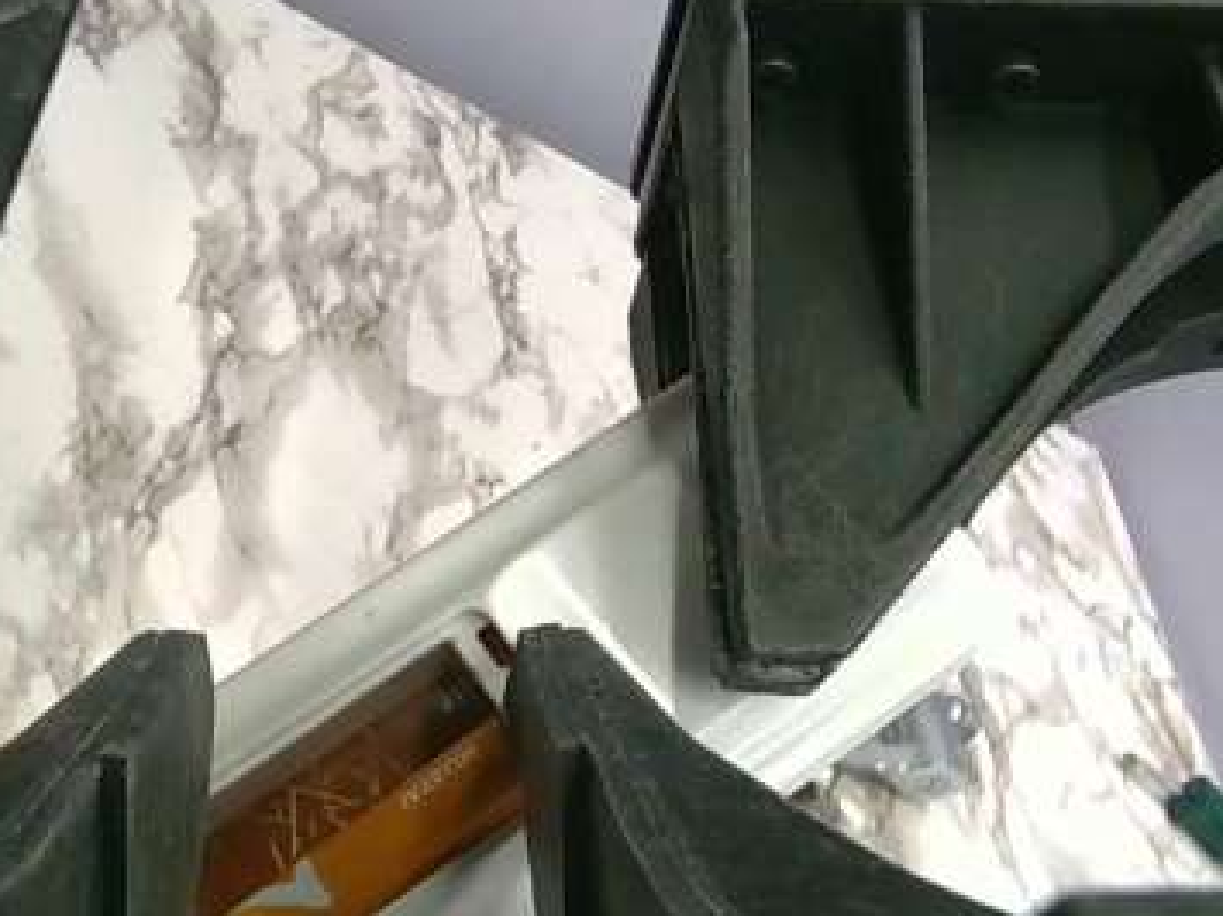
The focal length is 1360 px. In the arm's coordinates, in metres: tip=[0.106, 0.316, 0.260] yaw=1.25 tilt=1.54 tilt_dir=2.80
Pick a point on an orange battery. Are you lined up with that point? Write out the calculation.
Orange battery: at (456, 804)
Where the gripper would land if lowered vertically: (327, 693)
Gap right in the image ≈ 0.014 m
Gap up in the image ≈ -0.012 m
Image right, in the arm's axes = (cos(yaw), sin(yaw)) = (cos(1.25), sin(1.25)) = (0.315, 0.949)
Image up, in the arm's axes = (-sin(yaw), cos(yaw)) = (-0.949, 0.315)
Move = gap right × image right + gap up × image up = 0.014 × (0.315, 0.949) + (-0.012) × (-0.949, 0.315) = (0.016, 0.010) m
Target = tip + move = (0.106, 0.316) + (0.016, 0.010) = (0.122, 0.326) m
Length of the move = √(0.016² + 0.010²) = 0.019 m
Lined up (within 0.02 m)? 0.019 < 0.02, so yes
